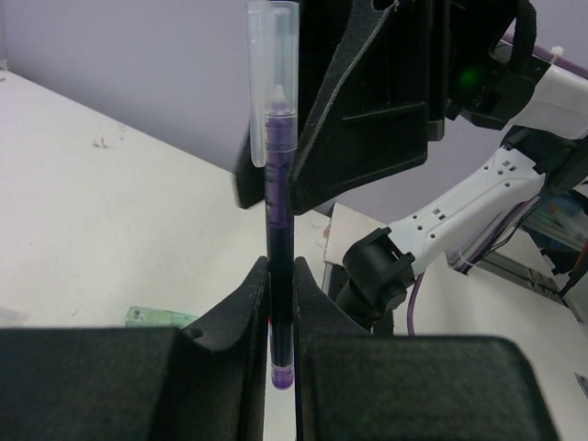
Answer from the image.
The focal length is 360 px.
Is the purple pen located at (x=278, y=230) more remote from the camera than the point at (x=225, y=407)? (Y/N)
Y

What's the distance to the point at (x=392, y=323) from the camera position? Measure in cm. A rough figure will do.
56 centimeters

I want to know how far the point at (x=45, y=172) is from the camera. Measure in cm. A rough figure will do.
53 centimeters

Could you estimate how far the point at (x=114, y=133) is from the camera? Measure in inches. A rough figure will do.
26 inches

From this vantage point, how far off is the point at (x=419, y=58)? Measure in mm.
141 millimeters

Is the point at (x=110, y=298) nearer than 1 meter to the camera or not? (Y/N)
Y

